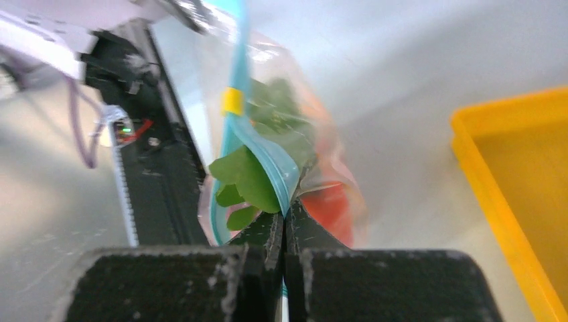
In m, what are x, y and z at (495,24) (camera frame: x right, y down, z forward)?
(0.357, -0.235, 0.486)

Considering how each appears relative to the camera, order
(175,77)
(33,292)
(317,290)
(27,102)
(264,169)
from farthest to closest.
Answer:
(27,102), (175,77), (33,292), (264,169), (317,290)

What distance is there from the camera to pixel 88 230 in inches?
17.63

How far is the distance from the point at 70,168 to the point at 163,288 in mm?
610

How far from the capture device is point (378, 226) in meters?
0.375

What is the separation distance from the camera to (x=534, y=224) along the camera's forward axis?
0.341m

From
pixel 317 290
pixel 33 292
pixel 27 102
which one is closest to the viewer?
pixel 317 290

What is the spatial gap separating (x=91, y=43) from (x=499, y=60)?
2.032ft

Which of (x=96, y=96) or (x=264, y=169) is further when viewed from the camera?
(x=96, y=96)

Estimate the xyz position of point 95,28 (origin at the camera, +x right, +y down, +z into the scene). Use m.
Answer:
(-0.457, -0.320, 0.682)

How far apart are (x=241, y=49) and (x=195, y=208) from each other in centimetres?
32.7

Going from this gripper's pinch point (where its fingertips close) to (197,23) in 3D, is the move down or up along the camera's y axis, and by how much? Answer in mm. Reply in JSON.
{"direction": "up", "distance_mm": 112}

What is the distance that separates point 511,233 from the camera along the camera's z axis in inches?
11.49

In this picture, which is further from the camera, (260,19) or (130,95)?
(260,19)

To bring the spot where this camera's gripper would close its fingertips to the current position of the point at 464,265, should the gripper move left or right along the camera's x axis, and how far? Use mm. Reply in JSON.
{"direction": "right", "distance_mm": 21}

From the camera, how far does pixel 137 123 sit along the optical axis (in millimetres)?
514

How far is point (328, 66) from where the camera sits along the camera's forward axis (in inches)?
20.11

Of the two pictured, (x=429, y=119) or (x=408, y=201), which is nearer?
(x=408, y=201)

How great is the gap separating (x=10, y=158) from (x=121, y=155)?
9.84 inches

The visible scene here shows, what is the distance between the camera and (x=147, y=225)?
432 mm

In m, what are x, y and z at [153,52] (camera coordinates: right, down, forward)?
(-0.287, -0.237, 0.619)

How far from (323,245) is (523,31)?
594mm

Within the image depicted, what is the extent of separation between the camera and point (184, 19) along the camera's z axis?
0.643 ft

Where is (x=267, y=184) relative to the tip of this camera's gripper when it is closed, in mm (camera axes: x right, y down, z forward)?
(-7, -8, -29)

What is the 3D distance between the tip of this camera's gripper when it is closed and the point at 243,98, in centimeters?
5.3

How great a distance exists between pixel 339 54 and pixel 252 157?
0.453 m

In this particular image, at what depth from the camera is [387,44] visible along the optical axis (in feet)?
1.669
